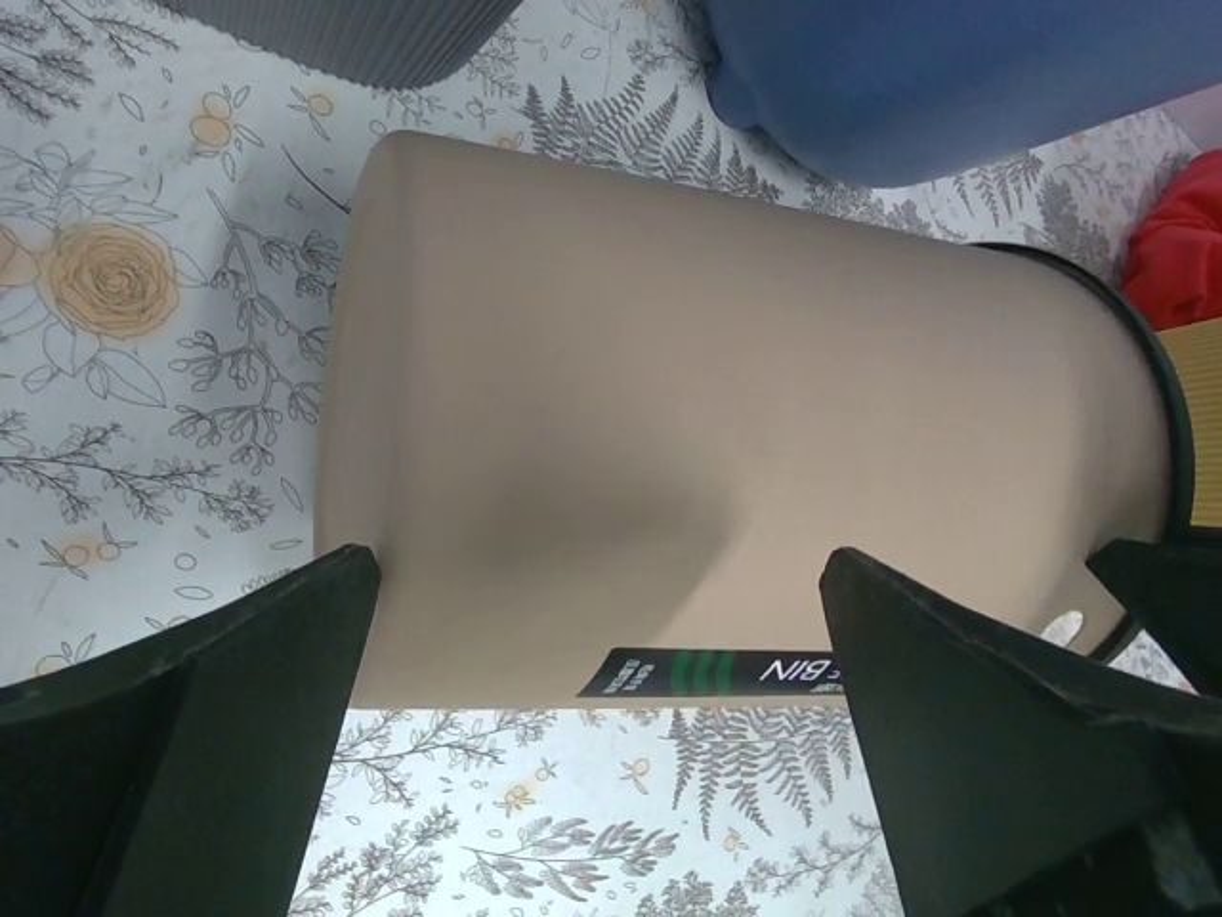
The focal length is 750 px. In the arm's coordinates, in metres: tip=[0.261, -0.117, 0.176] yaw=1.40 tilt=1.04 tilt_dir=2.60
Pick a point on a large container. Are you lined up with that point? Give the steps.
Large container: at (621, 400)
Going straight down, the gripper lands at: (565, 558)
Error right in the picture ≈ 0.010 m
Error up in the picture ≈ 0.034 m
Picture right, in the arm's axes = (cos(yaw), sin(yaw)) = (cos(1.40), sin(1.40)) = (0.170, 0.985)
Picture up, in the arm's axes = (-sin(yaw), cos(yaw)) = (-0.985, 0.170)
Move = error right × picture right + error up × picture up = 0.010 × (0.170, 0.985) + 0.034 × (-0.985, 0.170) = (-0.032, 0.016) m
Target = tip + move = (0.261, -0.117) + (-0.032, 0.016) = (0.229, -0.101) m
Length of the move = √((-0.032)² + 0.016²) = 0.036 m
Lined up (within 0.02 m)? 0.036 ≥ 0.02, so no
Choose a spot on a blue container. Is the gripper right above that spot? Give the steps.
Blue container: at (884, 94)
Going straight down, the gripper lands at: (565, 558)
Error right in the picture ≈ 0.193 m
Error up in the picture ≈ 0.196 m
Picture right, in the arm's axes = (cos(yaw), sin(yaw)) = (cos(1.40), sin(1.40)) = (0.170, 0.985)
Picture up, in the arm's axes = (-sin(yaw), cos(yaw)) = (-0.985, 0.170)
Move = error right × picture right + error up × picture up = 0.193 × (0.170, 0.985) + 0.196 × (-0.985, 0.170) = (-0.160, 0.223) m
Target = tip + move = (0.261, -0.117) + (-0.160, 0.223) = (0.101, 0.106) m
Length of the move = √((-0.160)² + 0.223²) = 0.274 m
Lined up (within 0.02 m)? 0.274 ≥ 0.02, so no
